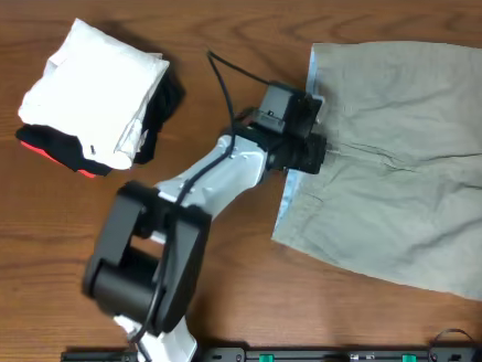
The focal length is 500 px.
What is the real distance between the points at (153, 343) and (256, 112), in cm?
33.2
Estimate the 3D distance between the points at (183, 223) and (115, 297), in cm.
9.9
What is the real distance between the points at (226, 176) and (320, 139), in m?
0.277
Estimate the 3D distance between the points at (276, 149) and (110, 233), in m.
0.259
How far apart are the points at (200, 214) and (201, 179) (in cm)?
6.7
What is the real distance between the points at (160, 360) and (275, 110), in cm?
35.6
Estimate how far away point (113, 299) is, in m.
0.481
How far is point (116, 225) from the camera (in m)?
0.477
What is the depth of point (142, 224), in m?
0.516
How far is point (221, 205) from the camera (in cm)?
56.8
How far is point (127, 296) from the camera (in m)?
0.475
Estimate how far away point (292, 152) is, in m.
0.776
